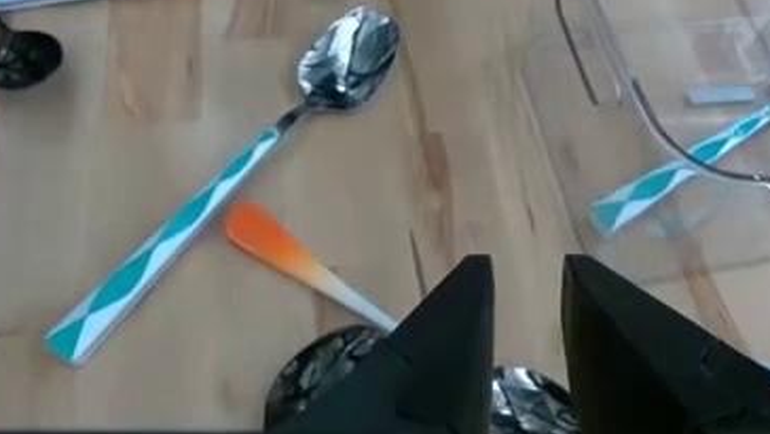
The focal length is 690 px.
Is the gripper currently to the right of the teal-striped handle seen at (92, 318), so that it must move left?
Yes

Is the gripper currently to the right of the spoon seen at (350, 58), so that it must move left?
Yes

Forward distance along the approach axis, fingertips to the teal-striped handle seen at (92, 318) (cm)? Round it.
12 centimetres

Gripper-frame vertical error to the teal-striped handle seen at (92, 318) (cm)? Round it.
Down: 9 centimetres

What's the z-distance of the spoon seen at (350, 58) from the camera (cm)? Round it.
32 centimetres

